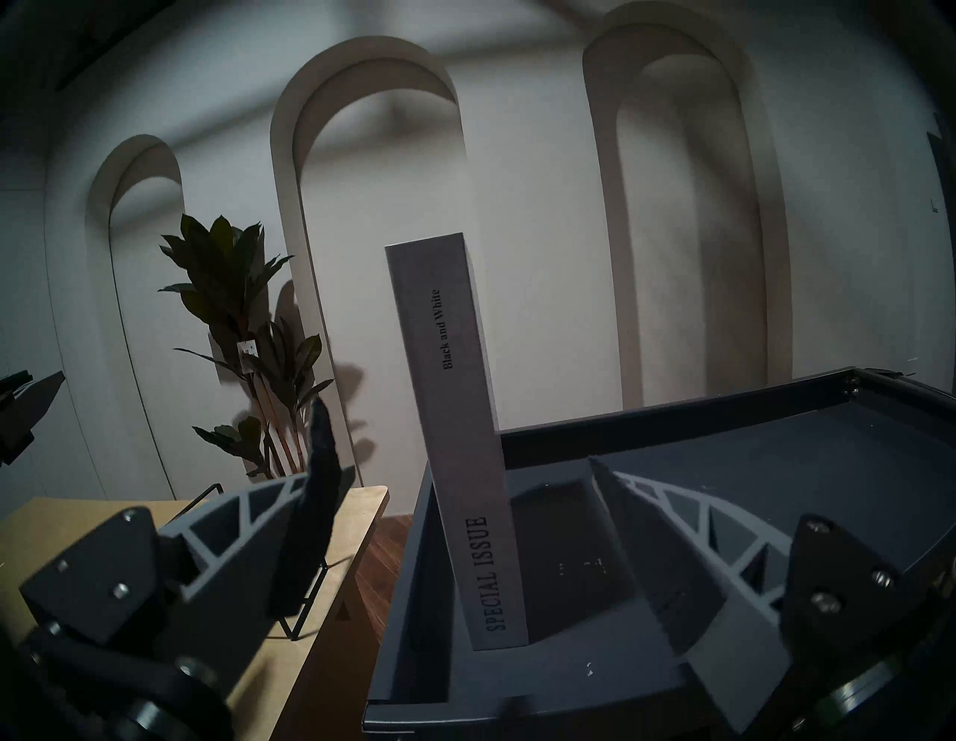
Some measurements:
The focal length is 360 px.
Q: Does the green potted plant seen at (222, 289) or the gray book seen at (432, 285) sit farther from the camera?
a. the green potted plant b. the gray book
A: a
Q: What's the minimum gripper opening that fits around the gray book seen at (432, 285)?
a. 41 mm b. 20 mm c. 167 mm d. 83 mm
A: a
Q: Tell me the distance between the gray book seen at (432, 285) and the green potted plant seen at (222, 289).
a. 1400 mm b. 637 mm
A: a
